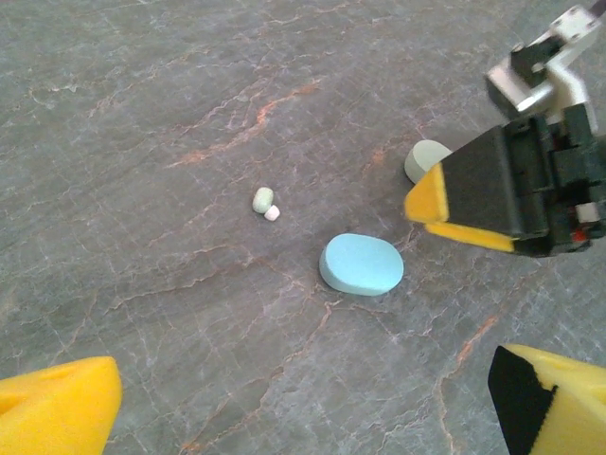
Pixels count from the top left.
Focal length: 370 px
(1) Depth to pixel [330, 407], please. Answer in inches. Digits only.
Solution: 9.4
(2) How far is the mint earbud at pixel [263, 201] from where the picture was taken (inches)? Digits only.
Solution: 11.2
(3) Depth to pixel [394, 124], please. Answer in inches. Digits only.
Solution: 14.5
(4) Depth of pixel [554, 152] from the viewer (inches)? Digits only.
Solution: 7.3
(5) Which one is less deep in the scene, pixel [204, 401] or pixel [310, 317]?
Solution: pixel [204, 401]
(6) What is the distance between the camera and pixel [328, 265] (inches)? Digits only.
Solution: 10.2
